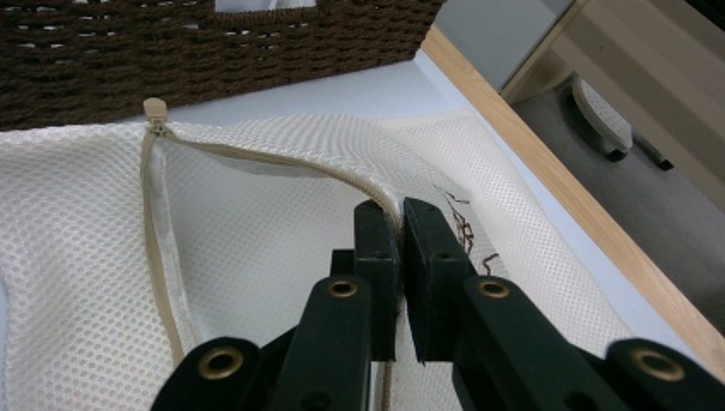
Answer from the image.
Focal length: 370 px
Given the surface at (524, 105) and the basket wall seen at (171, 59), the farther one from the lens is the surface at (524, 105).
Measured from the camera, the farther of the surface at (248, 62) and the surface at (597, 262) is the surface at (597, 262).
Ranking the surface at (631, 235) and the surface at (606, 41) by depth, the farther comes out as the surface at (631, 235).
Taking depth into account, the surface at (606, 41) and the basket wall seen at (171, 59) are 133.0 centimeters apart.
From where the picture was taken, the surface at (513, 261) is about 29.6 centimeters away.
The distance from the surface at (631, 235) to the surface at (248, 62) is 157.8 centimeters.
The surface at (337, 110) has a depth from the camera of 32.4 centimeters.
